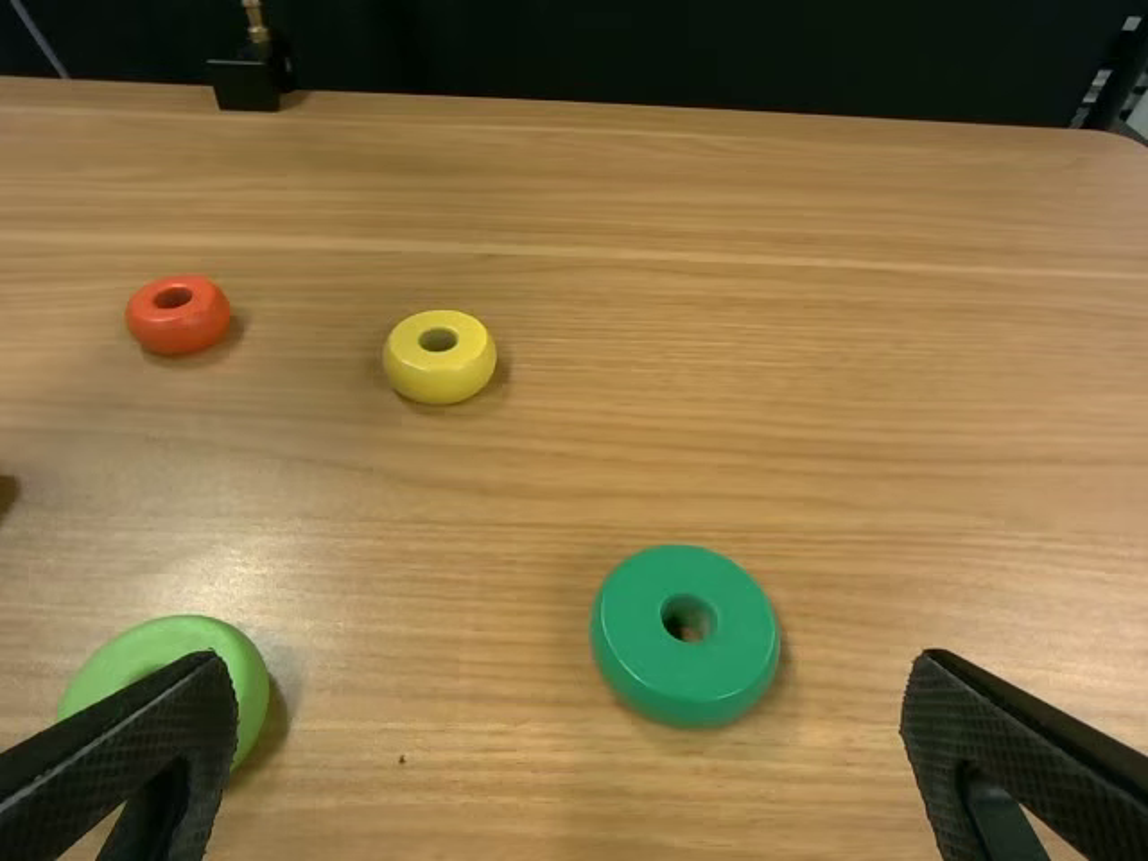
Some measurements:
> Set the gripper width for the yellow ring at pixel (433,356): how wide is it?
It's about 5 centimeters across.
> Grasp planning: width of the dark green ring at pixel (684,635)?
It's about 6 centimeters across.
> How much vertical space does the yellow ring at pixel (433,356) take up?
It stands 2 centimeters high.
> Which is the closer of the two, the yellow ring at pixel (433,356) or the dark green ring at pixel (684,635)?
That's the dark green ring.
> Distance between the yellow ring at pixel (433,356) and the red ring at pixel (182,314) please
My estimate is 12 centimeters.
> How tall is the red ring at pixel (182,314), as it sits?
I'd say 2 centimeters.
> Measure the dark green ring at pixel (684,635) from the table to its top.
It's 2 centimeters tall.
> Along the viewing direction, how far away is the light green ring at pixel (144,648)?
It's about 20 centimeters away.
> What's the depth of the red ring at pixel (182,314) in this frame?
About 31 centimeters from the camera.
